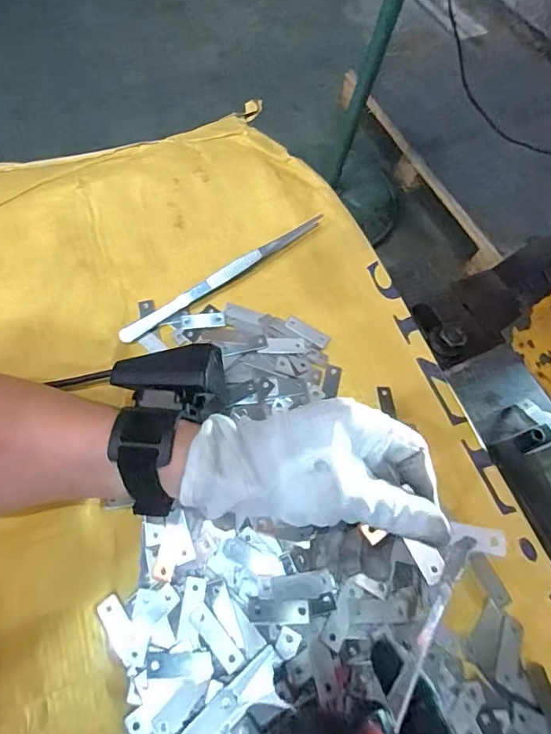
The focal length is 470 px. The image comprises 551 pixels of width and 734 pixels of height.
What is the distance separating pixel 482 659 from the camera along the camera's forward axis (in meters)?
0.327

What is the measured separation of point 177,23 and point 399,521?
69.92 inches

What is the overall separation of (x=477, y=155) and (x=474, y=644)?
1192mm

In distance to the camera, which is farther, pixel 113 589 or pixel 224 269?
pixel 224 269

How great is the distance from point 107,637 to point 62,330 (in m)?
0.193

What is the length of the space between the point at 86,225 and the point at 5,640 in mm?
281

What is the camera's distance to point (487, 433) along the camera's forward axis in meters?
0.379

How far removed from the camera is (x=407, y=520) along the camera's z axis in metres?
0.269

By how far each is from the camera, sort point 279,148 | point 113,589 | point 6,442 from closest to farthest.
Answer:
point 6,442 < point 113,589 < point 279,148

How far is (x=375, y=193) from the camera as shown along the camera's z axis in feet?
4.137

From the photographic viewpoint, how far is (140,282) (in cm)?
36.9

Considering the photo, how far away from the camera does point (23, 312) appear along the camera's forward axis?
340 millimetres

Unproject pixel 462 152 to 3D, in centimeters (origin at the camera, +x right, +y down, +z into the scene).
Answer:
(48.2, -57.3, 121.0)

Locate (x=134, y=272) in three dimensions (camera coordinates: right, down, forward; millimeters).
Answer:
(-117, -81, 369)

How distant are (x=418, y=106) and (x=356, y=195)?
0.953 feet

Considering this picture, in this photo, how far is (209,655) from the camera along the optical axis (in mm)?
300

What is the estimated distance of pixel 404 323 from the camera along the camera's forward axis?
381mm

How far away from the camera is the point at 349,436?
0.266 meters

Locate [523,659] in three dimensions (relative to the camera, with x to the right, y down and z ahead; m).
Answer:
(0.140, 0.161, 0.335)

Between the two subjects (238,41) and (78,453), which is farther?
(238,41)

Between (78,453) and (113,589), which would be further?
(113,589)

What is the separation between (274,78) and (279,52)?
10.9 centimetres

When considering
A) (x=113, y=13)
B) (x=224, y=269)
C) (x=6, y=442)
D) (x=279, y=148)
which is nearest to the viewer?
(x=6, y=442)
